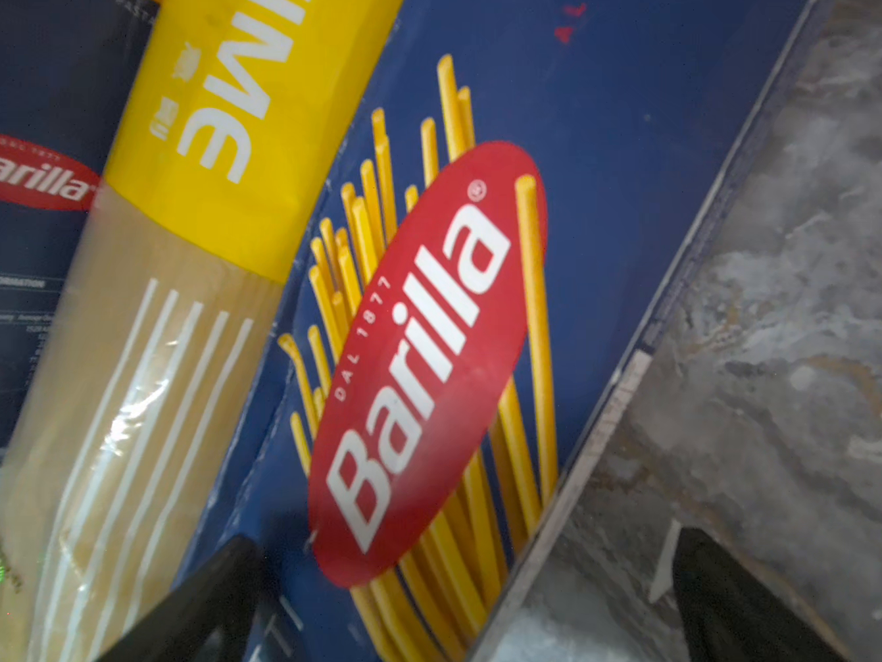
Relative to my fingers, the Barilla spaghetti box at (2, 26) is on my left.
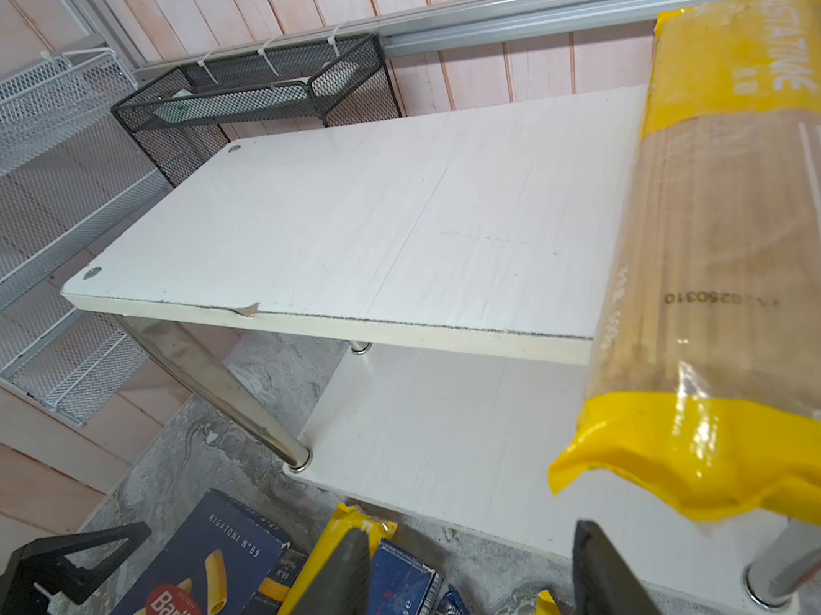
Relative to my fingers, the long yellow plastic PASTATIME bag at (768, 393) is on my right.
